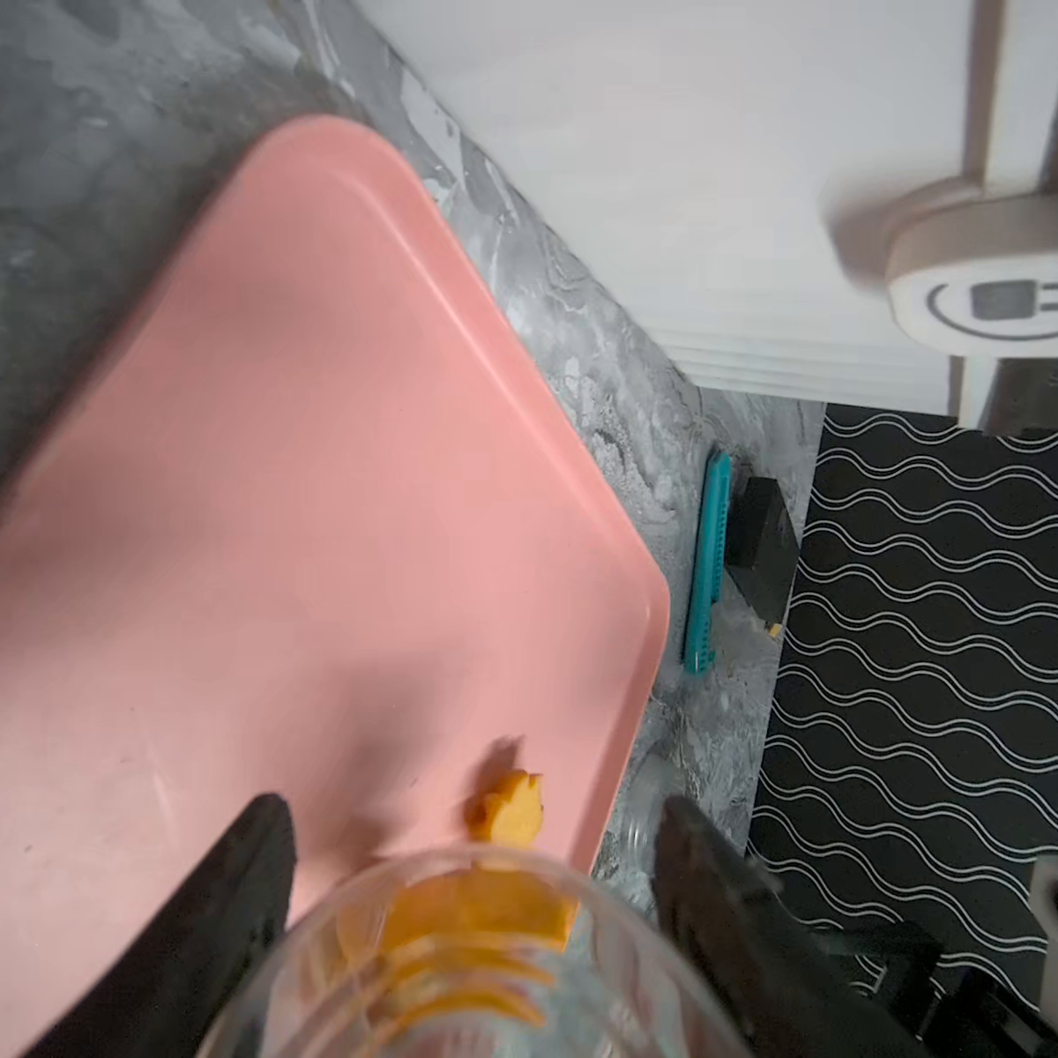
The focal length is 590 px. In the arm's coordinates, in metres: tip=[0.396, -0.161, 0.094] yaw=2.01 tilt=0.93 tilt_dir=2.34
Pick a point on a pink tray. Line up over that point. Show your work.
Pink tray: pixel (306, 570)
Going straight down, the gripper lands at: (478, 836)
Gap right in the picture ≈ 0.020 m (measured parallel to the ground, though from here the point appears left of the landing spot)
Gap up in the picture ≈ 0.022 m
Picture right, in the arm's axes = (cos(yaw), sin(yaw)) = (cos(2.01), sin(2.01)) = (-0.425, 0.905)
Picture up, in the arm's axes = (-sin(yaw), cos(yaw)) = (-0.905, -0.425)
Move = gap right × picture right + gap up × picture up = 0.020 × (-0.425, 0.905) + 0.022 × (-0.905, -0.425) = (-0.028, 0.009) m
New position = tip + move = (0.396, -0.161) + (-0.028, 0.009) = (0.368, -0.152) m
Length of the move = √((-0.028)² + 0.009²) = 0.029 m
Lined up already (within 0.02 m)? 0.029 ≥ 0.02, so no
